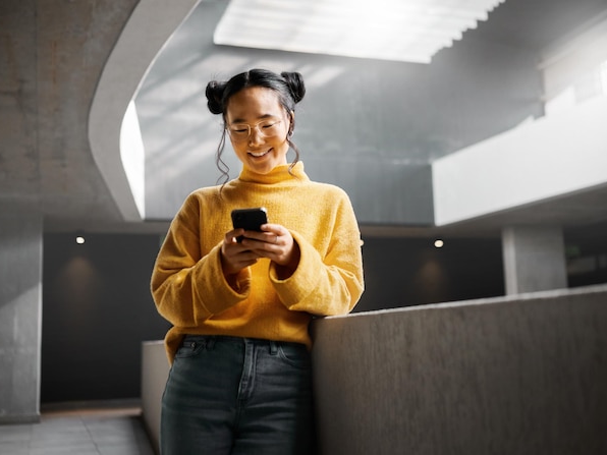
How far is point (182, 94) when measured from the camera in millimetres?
11545

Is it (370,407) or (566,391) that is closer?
(566,391)

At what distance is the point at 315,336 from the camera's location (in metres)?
1.62

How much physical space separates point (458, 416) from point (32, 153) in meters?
6.98

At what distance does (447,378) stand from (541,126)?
32.8 feet

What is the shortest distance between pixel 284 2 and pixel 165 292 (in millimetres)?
8903

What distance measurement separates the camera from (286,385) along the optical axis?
1499 millimetres

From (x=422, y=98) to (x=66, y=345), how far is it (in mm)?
8073

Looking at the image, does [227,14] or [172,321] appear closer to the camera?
[172,321]

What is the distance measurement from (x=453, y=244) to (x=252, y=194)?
1411 cm

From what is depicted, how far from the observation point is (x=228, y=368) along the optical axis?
1.46m

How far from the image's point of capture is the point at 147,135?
11.1 metres

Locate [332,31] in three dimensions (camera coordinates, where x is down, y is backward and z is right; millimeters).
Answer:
(-3047, -10897, 450)

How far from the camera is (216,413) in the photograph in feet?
4.71

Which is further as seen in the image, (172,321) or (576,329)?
(172,321)

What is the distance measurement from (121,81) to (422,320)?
450 cm

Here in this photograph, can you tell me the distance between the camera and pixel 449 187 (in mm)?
12243

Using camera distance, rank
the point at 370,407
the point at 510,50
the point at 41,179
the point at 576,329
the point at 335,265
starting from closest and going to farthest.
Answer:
1. the point at 576,329
2. the point at 370,407
3. the point at 335,265
4. the point at 41,179
5. the point at 510,50

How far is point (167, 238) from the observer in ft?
5.36

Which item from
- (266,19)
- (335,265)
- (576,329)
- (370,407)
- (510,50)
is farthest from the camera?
(510,50)

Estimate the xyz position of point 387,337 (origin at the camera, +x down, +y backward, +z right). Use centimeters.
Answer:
(20, -129, 15)

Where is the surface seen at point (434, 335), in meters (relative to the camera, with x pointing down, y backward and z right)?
(0.17, -1.12, 0.21)

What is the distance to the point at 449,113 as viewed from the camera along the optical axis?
13398 mm
